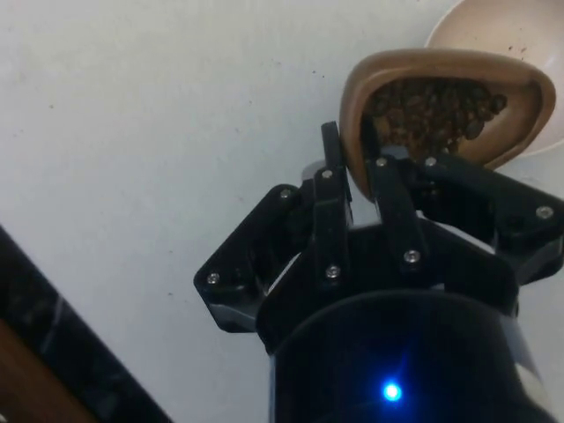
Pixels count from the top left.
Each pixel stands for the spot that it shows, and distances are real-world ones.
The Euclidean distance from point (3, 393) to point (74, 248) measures 43.2 cm.
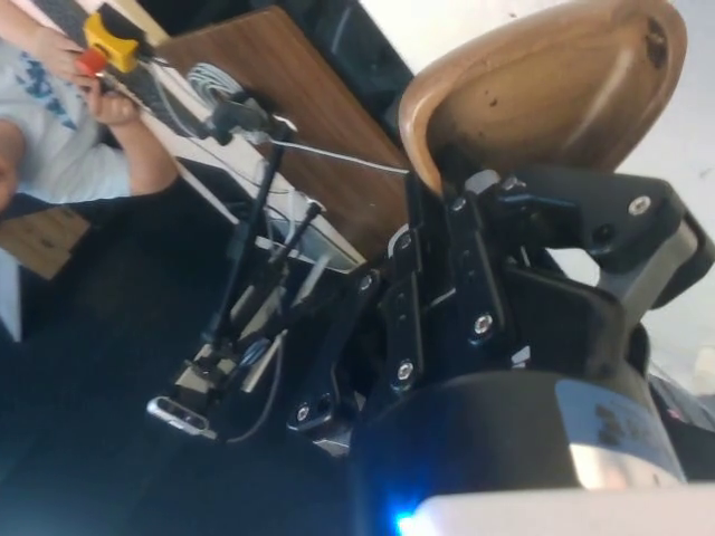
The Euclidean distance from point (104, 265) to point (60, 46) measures 175.7 cm.
